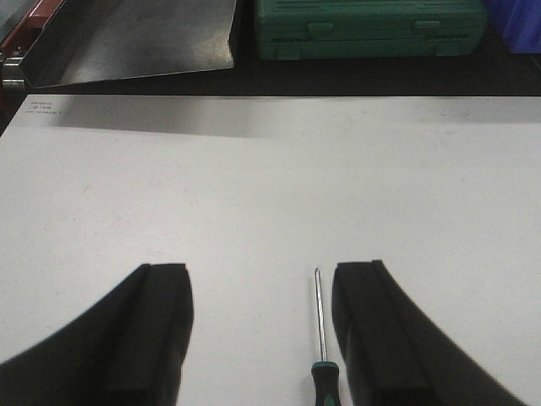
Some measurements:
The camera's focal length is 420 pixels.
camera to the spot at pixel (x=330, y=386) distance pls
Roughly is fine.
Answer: That's 0.36 m.
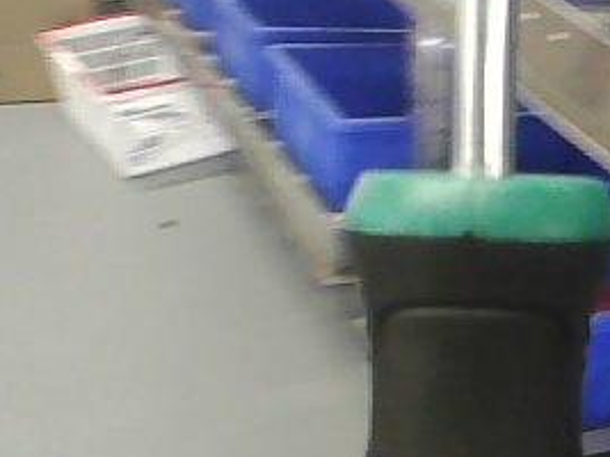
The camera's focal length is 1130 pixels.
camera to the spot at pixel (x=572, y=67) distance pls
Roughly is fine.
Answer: That's 0.94 m.
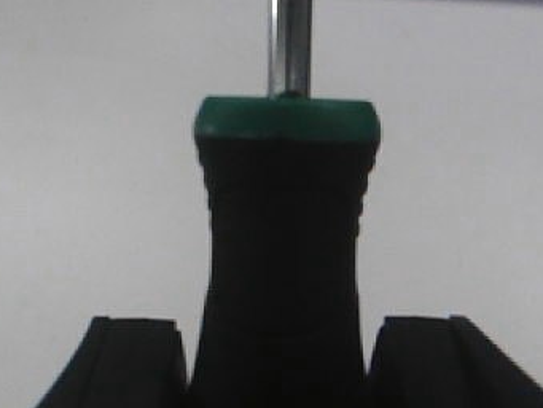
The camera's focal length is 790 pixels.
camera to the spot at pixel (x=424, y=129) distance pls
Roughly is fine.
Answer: That's 0.54 m.
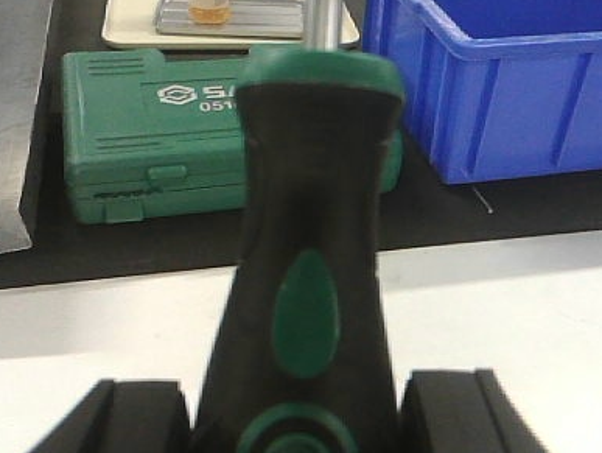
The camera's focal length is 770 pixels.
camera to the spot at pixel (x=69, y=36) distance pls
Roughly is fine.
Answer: That's 1.12 m.
